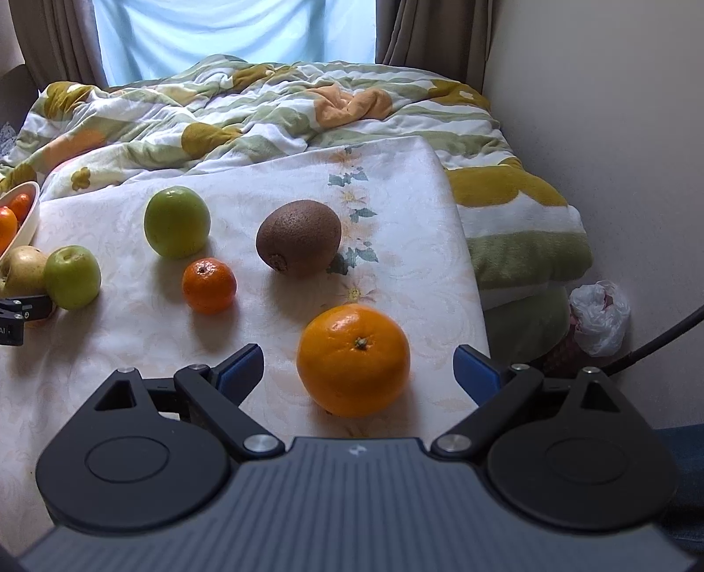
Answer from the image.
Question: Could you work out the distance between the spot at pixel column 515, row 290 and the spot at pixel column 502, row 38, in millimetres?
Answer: 944 millimetres

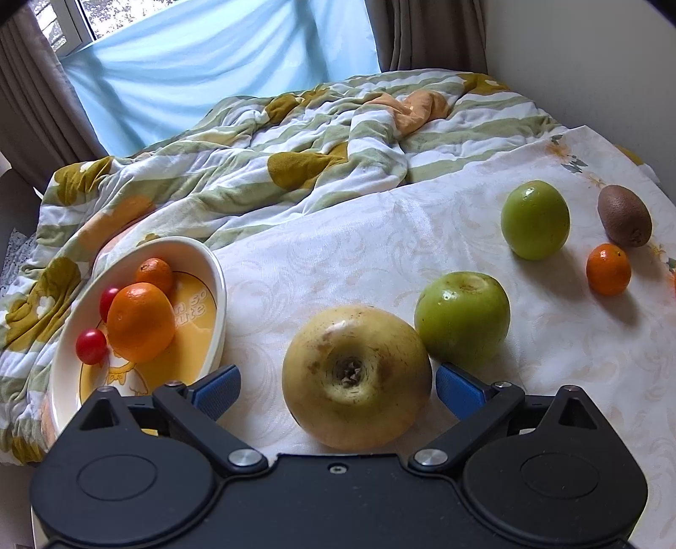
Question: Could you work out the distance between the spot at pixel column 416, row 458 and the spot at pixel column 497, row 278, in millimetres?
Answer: 160 millimetres

